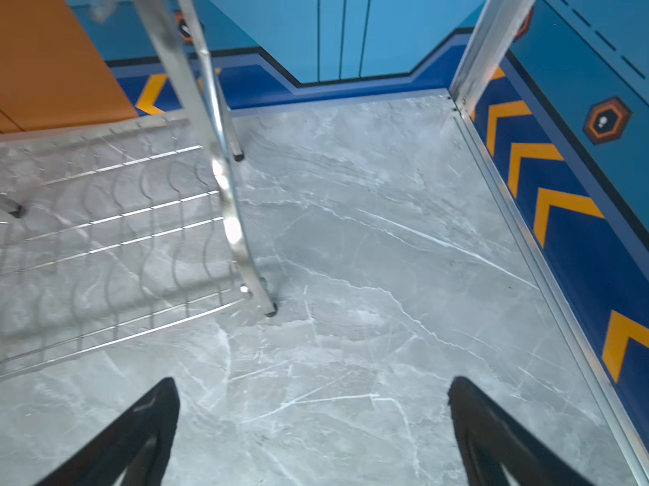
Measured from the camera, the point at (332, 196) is 385 millimetres away.
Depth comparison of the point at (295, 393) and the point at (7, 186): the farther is the point at (7, 186).
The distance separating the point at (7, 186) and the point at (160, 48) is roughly 461 millimetres.
